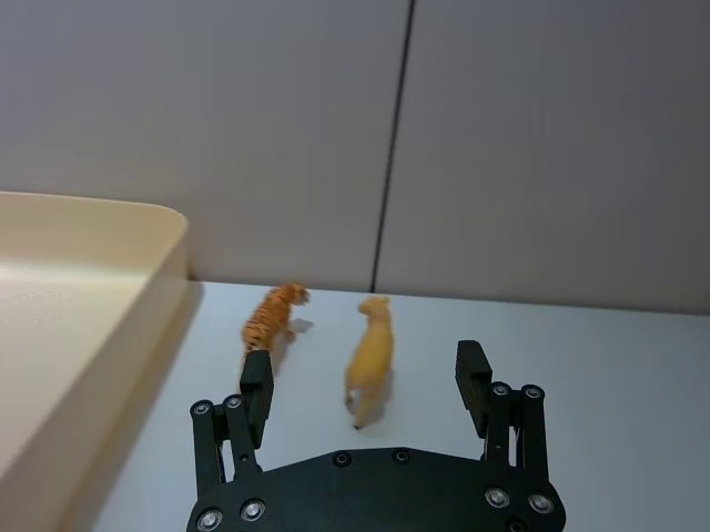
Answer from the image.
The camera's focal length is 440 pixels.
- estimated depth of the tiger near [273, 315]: 34.9 cm
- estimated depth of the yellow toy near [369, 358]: 30.6 cm
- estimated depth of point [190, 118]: 40.0 cm
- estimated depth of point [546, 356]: 43.5 cm
